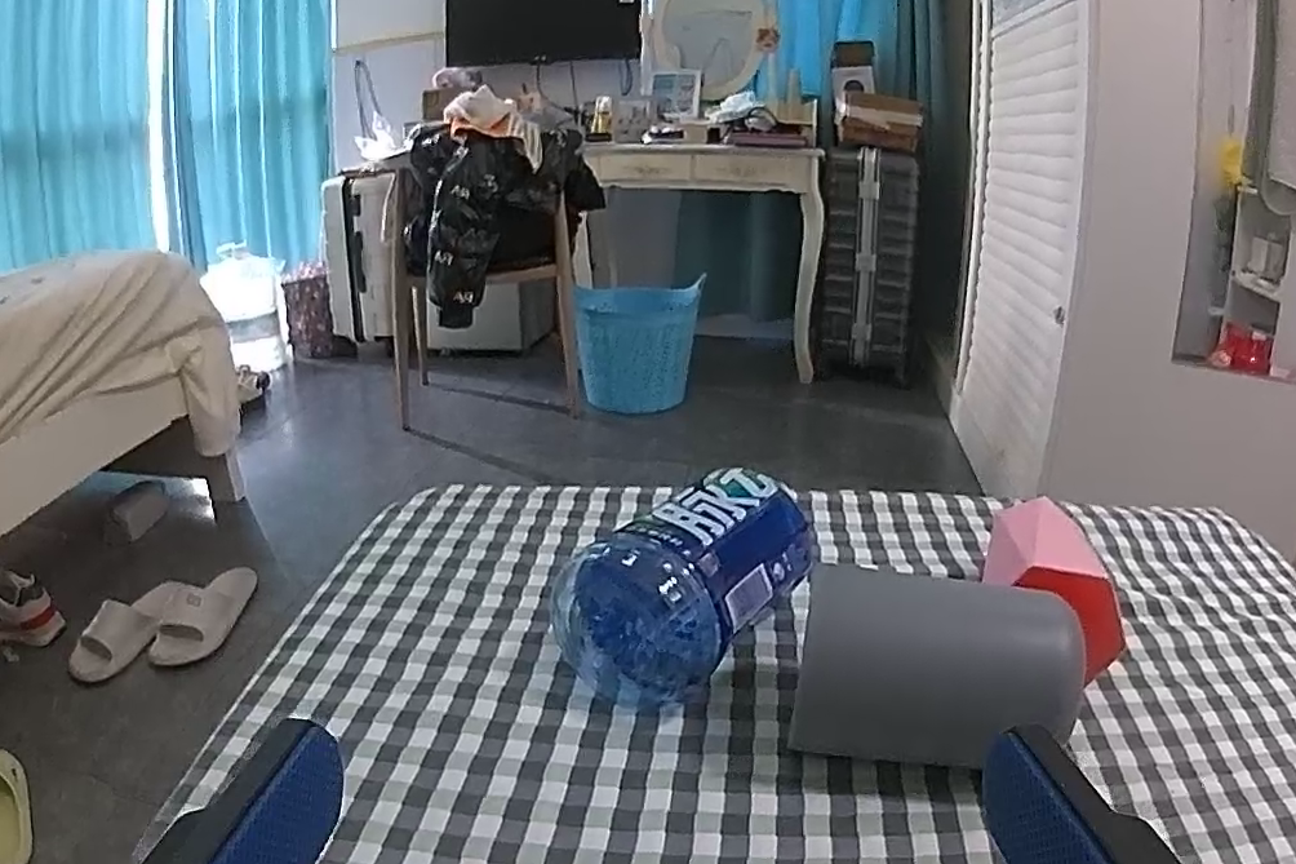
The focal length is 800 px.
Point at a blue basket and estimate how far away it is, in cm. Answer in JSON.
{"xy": [635, 333], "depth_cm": 202.4}
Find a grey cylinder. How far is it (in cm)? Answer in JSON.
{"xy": [915, 667], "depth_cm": 25.1}
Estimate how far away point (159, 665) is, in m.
1.083
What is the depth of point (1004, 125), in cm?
151.7
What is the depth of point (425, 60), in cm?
255.5
